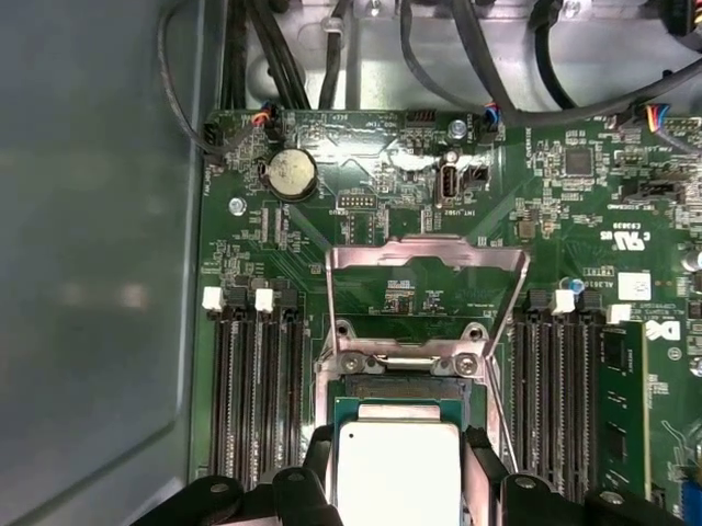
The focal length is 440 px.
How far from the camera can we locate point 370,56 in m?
0.21

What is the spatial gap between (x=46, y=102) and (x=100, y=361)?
0.229 feet

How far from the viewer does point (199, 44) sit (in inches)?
7.27

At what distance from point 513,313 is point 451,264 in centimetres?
3.3

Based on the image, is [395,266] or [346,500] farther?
[395,266]

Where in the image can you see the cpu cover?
[422,255]

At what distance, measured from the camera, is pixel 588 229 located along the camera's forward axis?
18.3 cm

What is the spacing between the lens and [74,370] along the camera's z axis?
113mm

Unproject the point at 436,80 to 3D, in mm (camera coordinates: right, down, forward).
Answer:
(41, -90, 204)

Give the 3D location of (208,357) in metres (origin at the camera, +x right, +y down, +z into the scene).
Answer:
(-0.059, 0.036, 0.183)

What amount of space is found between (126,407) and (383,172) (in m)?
0.13

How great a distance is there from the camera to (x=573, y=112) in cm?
17.8

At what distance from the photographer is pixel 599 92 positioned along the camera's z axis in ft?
0.66

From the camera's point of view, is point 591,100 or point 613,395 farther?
point 591,100

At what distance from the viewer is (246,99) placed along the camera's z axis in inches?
8.28

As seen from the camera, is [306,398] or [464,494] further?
[306,398]

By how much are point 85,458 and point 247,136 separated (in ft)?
0.45

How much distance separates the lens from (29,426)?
0.322 ft
